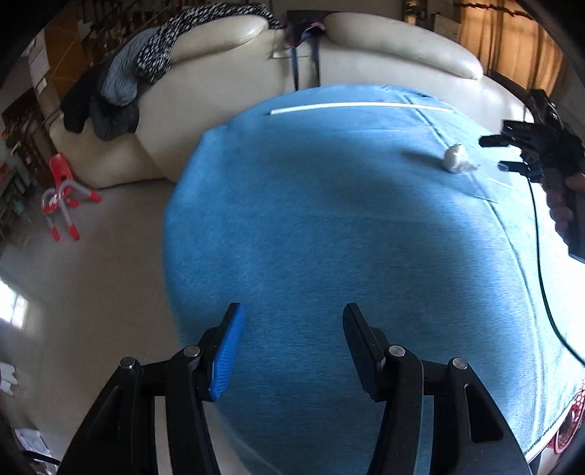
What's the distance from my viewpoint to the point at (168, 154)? 83.9 centimetres.
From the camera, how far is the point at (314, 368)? 13.9 centimetres.
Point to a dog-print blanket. I don't see the dog-print blanket anywhere in the frame.
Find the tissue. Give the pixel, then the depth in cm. (455, 158), 23.9 centimetres
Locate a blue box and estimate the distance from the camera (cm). I can't answer that: there isn't a blue box in the photo.
